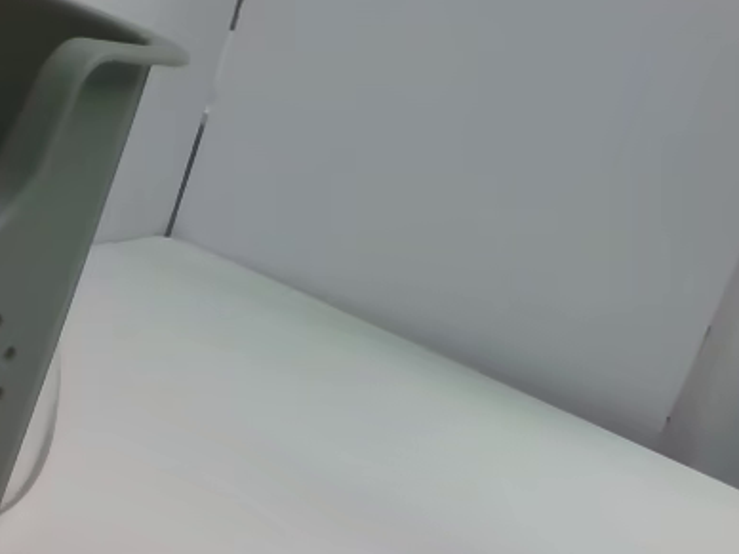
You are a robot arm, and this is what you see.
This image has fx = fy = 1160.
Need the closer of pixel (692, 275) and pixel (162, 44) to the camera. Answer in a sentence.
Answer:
Comparing pixel (692, 275) with pixel (162, 44), the nearer to the camera is pixel (162, 44).
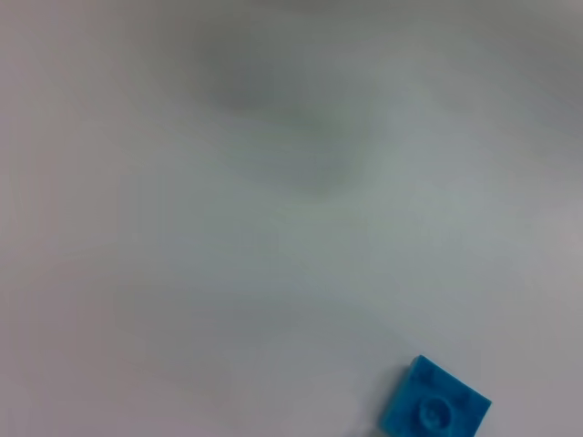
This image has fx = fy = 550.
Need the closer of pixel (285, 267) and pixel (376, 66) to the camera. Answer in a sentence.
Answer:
Comparing pixel (285, 267) with pixel (376, 66), the nearer to the camera is pixel (285, 267).
